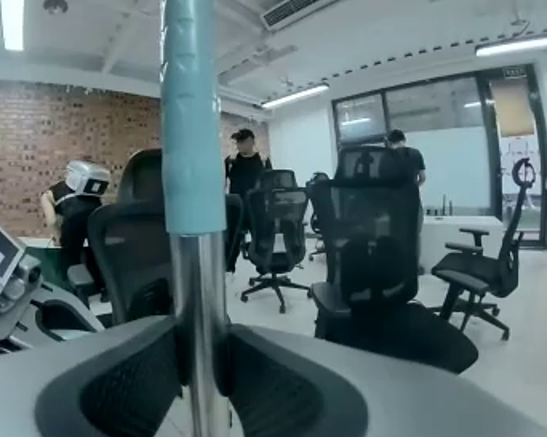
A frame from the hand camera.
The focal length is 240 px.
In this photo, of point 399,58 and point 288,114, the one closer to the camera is point 399,58.
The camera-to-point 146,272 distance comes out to 0.64 m.
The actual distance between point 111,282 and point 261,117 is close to 4.61 m.
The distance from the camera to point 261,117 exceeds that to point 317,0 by 2.99 m.
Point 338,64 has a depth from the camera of 3.45 m.
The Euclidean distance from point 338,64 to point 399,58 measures 0.97 m.
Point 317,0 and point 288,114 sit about 3.03 m from each other.
